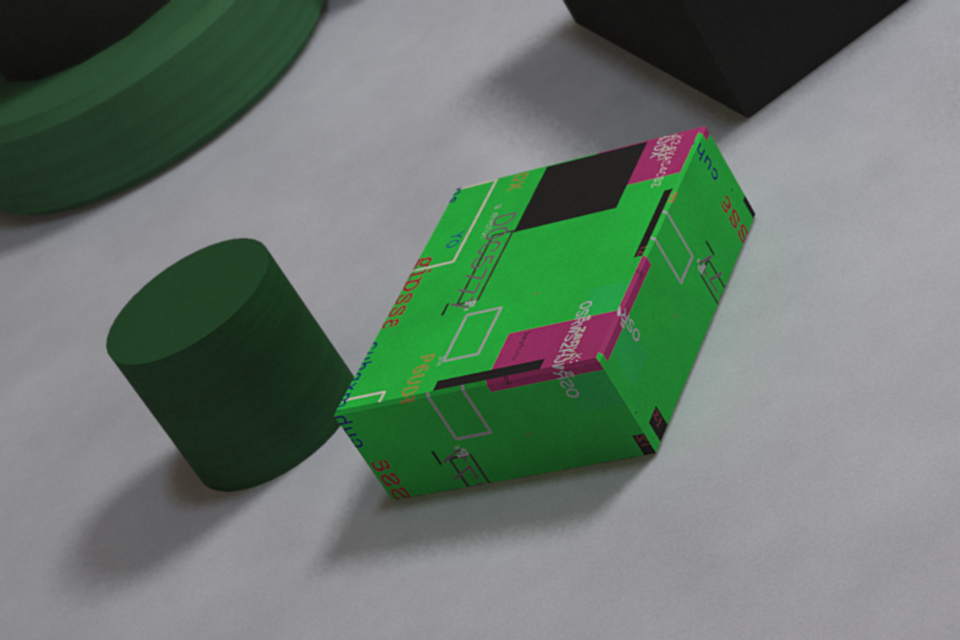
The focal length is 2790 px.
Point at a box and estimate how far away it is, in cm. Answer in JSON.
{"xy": [550, 318], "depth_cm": 61.6}
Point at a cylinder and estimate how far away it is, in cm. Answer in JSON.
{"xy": [231, 364], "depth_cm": 66.5}
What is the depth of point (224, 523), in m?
0.677
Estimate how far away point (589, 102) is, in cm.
75.5
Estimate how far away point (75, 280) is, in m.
0.835
